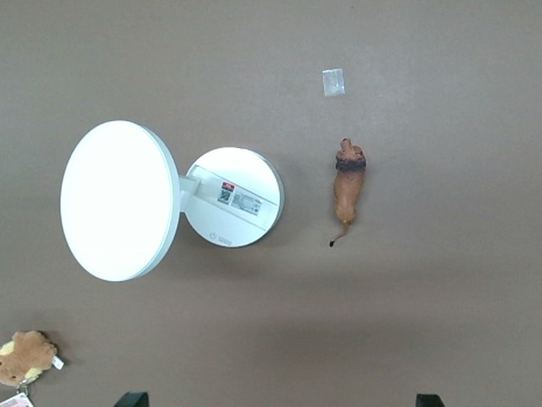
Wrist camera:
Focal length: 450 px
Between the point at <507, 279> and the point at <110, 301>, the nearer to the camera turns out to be the point at <507, 279>.
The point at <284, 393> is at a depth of 0.578 m.
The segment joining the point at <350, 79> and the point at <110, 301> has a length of 0.417 m.
